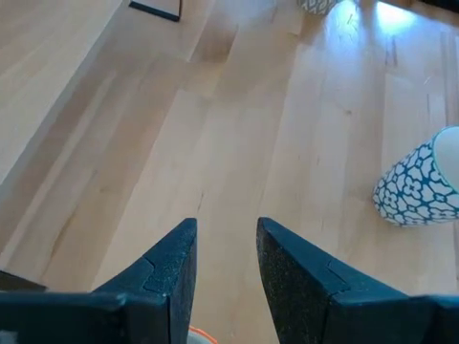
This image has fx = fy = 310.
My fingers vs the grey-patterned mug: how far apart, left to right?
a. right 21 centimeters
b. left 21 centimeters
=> a
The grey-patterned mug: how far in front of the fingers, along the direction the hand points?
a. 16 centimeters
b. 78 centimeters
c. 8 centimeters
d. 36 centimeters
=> a
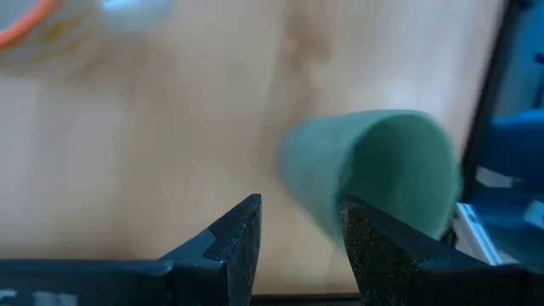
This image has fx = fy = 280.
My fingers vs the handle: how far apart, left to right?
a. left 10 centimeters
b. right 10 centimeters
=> a
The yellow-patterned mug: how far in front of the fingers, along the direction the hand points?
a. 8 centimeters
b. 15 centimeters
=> a
